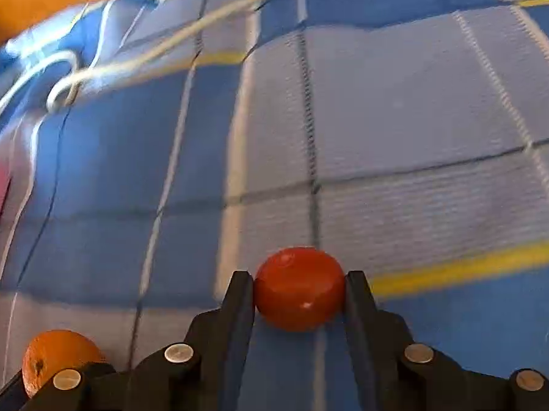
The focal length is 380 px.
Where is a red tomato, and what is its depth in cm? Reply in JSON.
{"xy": [300, 285], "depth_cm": 11.0}
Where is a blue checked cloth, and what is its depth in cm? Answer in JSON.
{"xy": [541, 132], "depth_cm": 13.8}
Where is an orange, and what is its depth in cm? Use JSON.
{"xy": [52, 352], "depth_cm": 11.2}
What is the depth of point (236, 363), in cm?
8.4
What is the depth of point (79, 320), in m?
0.15
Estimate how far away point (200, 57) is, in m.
0.24
